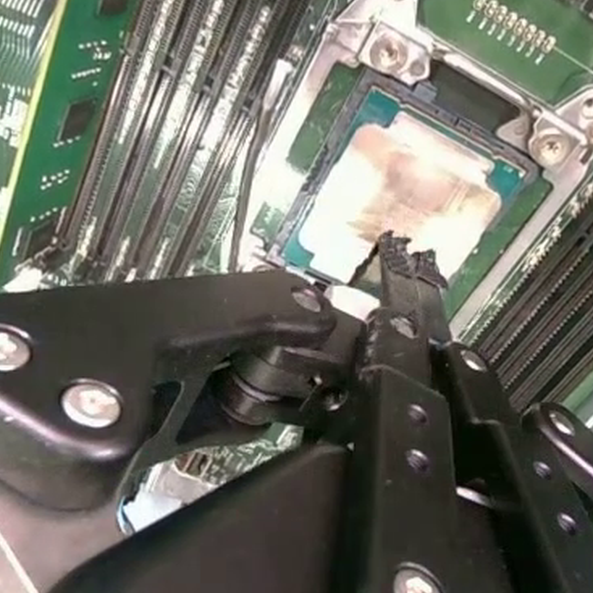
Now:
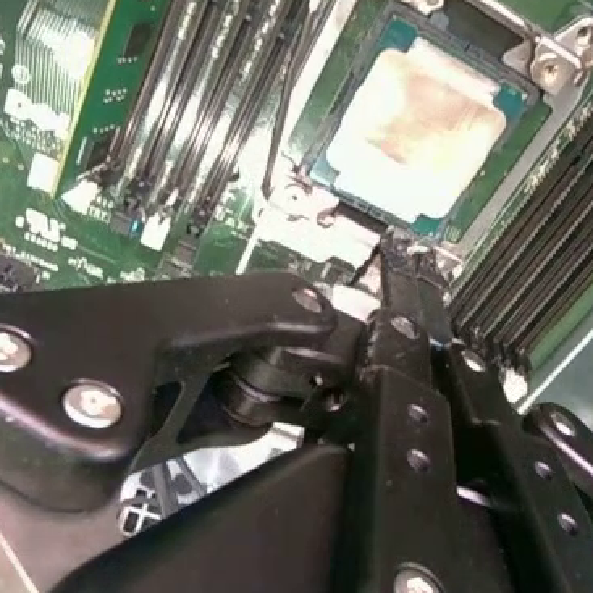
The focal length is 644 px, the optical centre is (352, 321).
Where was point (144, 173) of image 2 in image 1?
[97, 252]
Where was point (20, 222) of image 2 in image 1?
out of view
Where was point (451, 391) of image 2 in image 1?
on the gripper
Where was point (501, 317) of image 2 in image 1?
hidden
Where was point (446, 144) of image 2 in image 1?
[434, 226]
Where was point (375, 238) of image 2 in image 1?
hidden
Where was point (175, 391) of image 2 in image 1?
on the gripper
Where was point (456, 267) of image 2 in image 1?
hidden
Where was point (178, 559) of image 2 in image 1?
on the gripper
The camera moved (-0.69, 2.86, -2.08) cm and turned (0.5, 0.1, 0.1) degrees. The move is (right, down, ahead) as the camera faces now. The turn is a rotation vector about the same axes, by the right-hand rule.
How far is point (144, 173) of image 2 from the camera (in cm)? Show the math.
Match in image 1: (97, 252)
Lens distortion: small
Without the rotation = (97, 252) rotated by (-0.5, -0.1, -0.1) degrees = (96, 258)
Disparity in y = 258 - 173 = 85 px
Pixels from centre = 258 - 321 = -63 px
Depth = (focal length × move down - pixels from centre × move ahead) / disparity = (644 × 2.86 - (-63) × (-2.08)) / 85 = (1841.84 - 131.04) / 85 = 1710.8 / 85 = 20.1 cm
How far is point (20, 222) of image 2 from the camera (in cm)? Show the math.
Match in image 1: out of view, so can't triangulate
Depth by eye ≈ 21.4 cm
